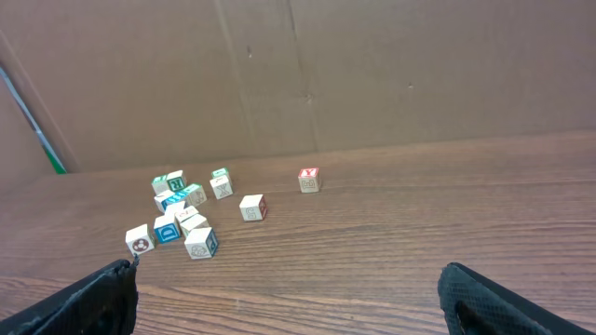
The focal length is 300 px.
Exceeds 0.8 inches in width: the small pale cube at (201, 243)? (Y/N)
Y
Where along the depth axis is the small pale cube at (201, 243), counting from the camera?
15.5 inches
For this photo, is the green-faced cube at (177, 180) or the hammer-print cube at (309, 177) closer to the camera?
the hammer-print cube
